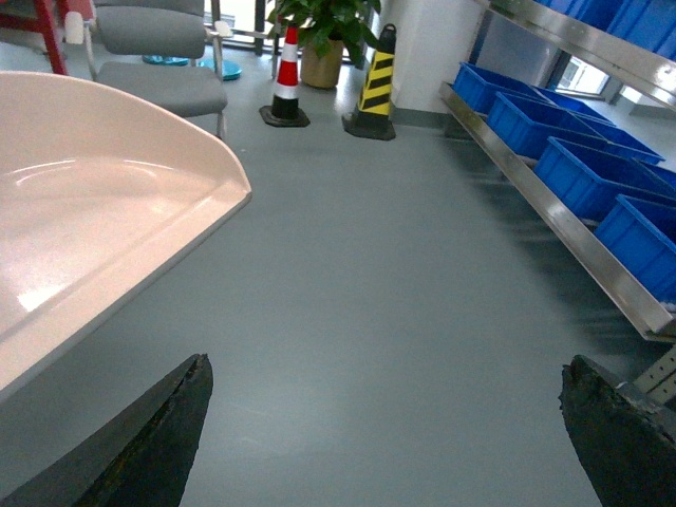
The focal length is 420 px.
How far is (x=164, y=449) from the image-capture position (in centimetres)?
7.8

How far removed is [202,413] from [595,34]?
196.4 centimetres

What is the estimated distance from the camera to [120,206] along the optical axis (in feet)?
0.912

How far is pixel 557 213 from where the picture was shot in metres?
1.709

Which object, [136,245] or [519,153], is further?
[519,153]

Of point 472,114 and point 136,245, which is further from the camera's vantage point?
point 472,114

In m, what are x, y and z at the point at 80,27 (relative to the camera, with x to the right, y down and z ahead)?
(-0.958, -0.851, 1.535)

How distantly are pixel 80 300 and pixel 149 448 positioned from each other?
0.173 metres

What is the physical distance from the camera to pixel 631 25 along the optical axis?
4.780 ft

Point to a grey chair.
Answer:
[153, 63]

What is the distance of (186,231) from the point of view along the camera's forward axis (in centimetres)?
26.1

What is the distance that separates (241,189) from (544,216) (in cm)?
173.2

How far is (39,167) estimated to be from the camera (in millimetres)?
275

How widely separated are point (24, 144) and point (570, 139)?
2223mm

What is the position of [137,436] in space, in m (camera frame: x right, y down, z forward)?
(-0.035, 0.030, 0.071)

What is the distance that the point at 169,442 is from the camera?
8.0 cm

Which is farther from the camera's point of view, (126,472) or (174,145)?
(174,145)

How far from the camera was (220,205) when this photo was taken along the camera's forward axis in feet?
0.921
